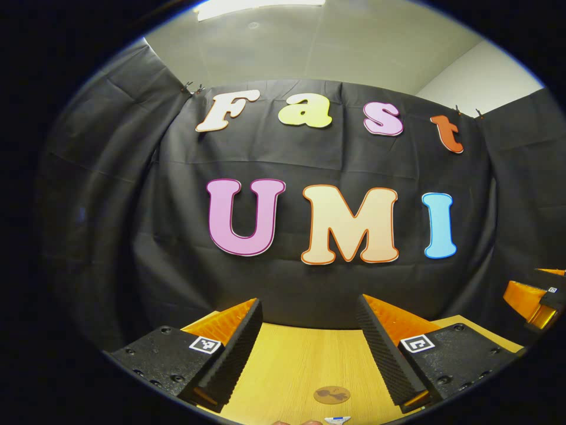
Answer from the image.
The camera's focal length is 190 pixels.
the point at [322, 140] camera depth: 26.5 in
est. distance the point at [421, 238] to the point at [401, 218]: 4.4 in
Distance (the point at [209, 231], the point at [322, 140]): 22.4 in
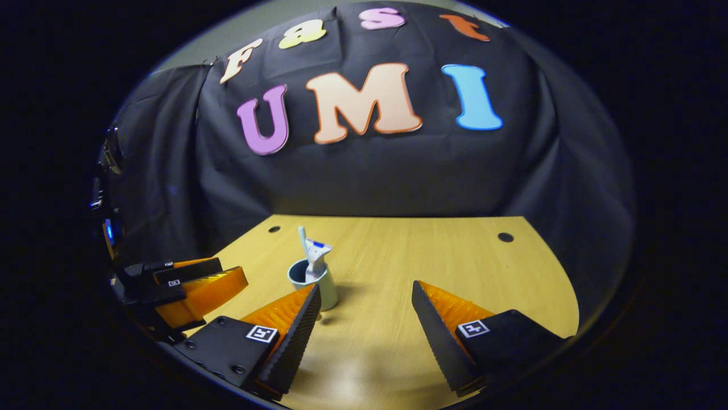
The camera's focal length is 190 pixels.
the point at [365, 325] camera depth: 11.0 in
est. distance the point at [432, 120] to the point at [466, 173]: 8.9 in
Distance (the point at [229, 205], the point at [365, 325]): 34.1 in
